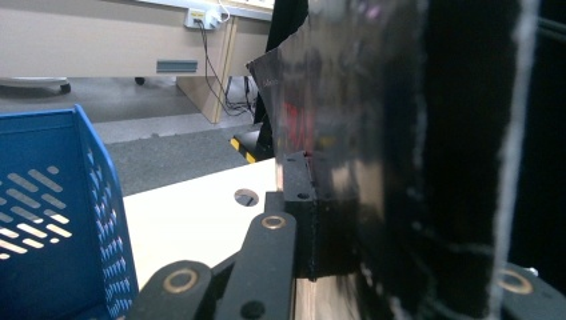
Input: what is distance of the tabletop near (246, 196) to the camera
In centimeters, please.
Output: 57.4 centimeters
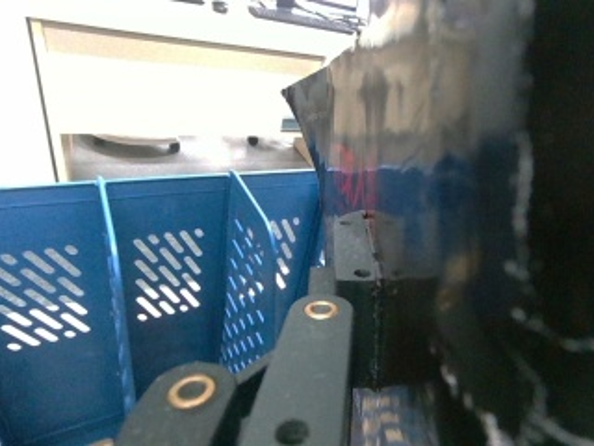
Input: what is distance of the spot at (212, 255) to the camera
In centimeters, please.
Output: 32.8 centimeters
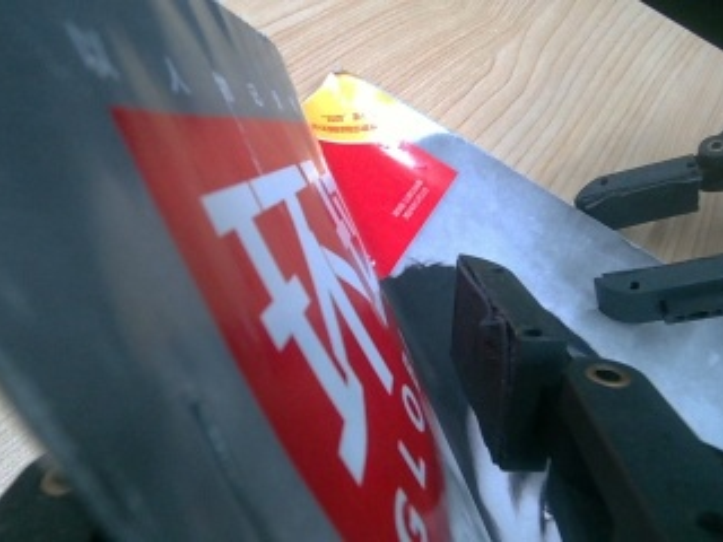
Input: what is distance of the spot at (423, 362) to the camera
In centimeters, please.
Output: 15.1 centimeters
